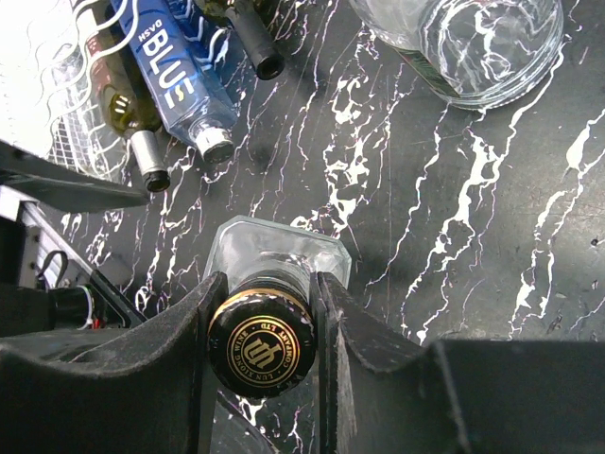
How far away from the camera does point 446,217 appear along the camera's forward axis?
0.313 metres

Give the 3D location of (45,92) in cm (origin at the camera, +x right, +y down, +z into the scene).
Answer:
(-40.3, -21.2, 63.1)

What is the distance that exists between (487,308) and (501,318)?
11mm

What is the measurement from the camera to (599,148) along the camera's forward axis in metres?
0.261

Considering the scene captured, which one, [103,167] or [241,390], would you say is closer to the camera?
[241,390]

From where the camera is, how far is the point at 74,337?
0.774 ft

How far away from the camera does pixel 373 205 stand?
0.349 metres

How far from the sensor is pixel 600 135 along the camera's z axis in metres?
0.261

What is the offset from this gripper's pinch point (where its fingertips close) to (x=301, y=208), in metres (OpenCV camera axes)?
(0.010, -0.037, 0.244)

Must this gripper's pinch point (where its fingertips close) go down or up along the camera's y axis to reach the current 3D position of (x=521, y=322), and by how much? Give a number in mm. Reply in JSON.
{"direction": "down", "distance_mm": 45}

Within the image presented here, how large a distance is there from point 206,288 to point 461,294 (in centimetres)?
23.6

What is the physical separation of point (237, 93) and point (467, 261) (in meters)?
0.299

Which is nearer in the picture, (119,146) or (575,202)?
(575,202)

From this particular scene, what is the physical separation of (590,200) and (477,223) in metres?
0.069

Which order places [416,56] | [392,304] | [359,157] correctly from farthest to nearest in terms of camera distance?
[359,157] > [392,304] > [416,56]

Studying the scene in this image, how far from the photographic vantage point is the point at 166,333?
0.086 m

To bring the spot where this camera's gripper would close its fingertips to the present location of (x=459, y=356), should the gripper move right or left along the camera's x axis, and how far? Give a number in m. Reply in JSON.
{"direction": "right", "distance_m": 0.025}

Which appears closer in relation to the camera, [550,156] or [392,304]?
[550,156]

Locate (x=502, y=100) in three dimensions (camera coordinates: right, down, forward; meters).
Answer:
(0.137, -0.087, 0.283)

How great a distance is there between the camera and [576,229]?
26.5 centimetres

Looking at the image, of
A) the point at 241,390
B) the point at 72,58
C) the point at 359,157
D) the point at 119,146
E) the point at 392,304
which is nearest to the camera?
the point at 241,390

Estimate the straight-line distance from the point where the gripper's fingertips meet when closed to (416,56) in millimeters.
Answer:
152

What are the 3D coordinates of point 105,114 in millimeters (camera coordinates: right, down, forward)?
(-236, -134, 483)

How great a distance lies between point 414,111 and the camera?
33.3 centimetres

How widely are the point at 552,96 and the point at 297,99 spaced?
0.711 ft

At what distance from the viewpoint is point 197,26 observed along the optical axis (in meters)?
0.476

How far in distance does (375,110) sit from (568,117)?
0.141 meters
